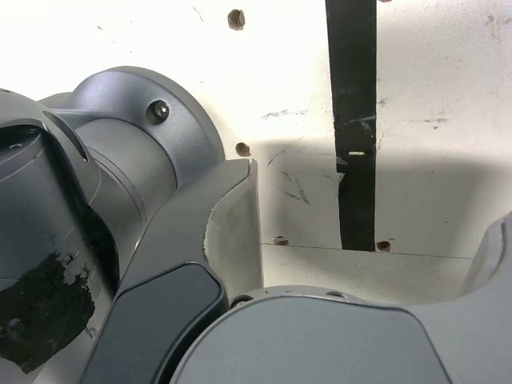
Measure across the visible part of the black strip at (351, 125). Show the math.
Physical size ~ 1.9 cm
Edges: (334, 125), (374, 125)
Apparent size = 374 - 334 = 40 px
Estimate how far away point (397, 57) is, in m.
0.134
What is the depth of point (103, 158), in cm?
14.4
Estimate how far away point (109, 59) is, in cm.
17.6
